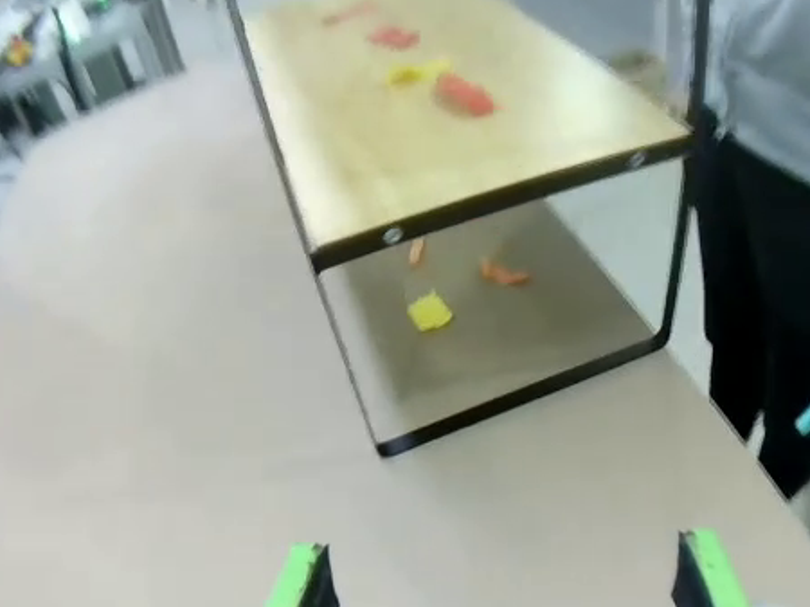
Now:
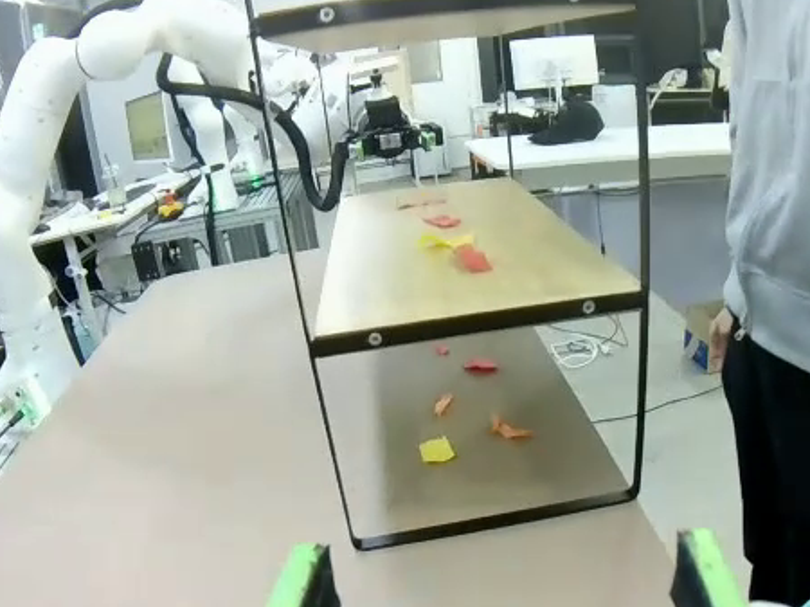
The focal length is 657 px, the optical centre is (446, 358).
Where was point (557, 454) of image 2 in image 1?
[565, 300]
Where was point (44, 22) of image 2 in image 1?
out of view
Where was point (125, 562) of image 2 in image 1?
[119, 532]
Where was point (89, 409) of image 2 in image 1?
[3, 332]
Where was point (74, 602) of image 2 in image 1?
[83, 598]
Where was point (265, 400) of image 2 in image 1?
[201, 276]
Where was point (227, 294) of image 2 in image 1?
[112, 145]
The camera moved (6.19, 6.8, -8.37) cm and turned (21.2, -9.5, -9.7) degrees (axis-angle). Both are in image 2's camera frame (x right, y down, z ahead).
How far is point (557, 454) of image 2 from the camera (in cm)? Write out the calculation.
Match in image 1: (565, 300)
Lens distortion: small
With the camera's turn undone = (565, 300) rotated by (-21.2, 9.5, 9.7) degrees = (678, 584)
Disparity in y = 584 - 454 = 130 px
Pixels from centre = 584 - 358 = 226 px
Depth = (focal length * move down - pixels from centre * move ahead) / disparity = (657 * 6.8 - 226 * (-8.37)) / 130 = (4467.6 - (-1891.62)) / 130 = 6359.22 / 130 = 48.9 cm
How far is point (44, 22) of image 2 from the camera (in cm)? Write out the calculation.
Match in image 1: out of view, so can't triangulate
Depth by eye ~ 345.4 cm
